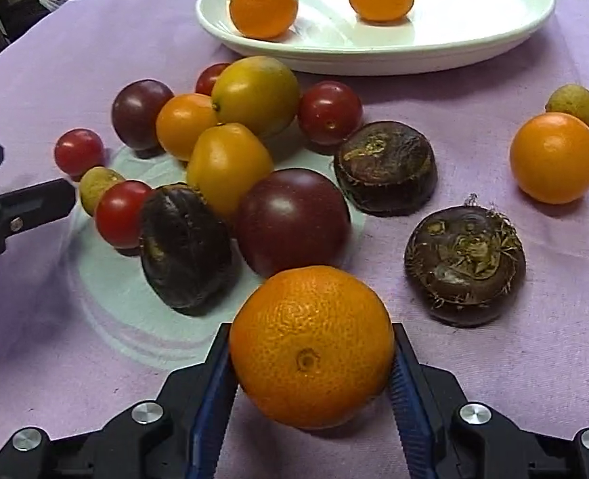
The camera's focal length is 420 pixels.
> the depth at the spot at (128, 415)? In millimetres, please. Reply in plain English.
74 millimeters.
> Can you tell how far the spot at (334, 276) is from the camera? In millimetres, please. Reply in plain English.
107 millimeters.
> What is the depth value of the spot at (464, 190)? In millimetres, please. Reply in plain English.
Approximately 159 millimeters.
